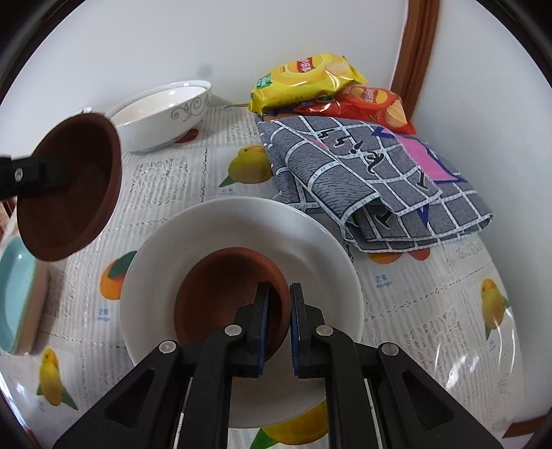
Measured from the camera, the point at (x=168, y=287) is 109mm away.
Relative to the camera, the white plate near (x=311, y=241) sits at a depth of 120mm.
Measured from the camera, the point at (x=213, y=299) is 126mm away.
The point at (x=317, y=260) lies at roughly 120mm from the camera.
